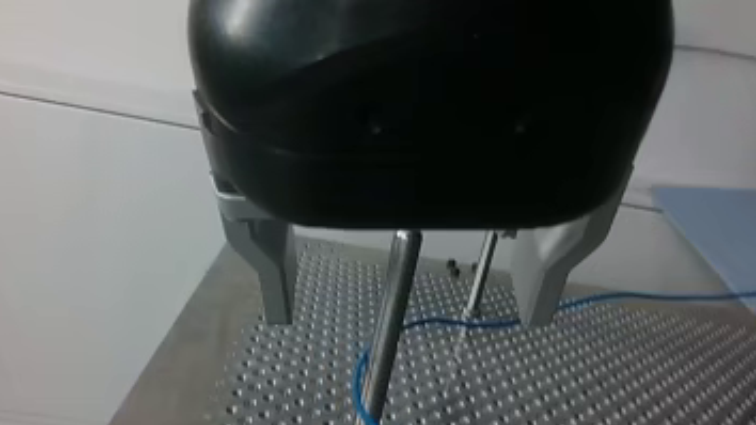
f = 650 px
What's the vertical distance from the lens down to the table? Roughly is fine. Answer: The lens's height over the table is 0.22 m.
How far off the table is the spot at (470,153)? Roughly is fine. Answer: Relative to the table, the height of the spot at (470,153) is 0.21 m.
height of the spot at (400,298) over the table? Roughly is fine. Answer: The spot at (400,298) is 0.13 m above the table.
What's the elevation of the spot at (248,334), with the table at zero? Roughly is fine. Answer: Measured up from the table, the spot at (248,334) is at 0.00 m.
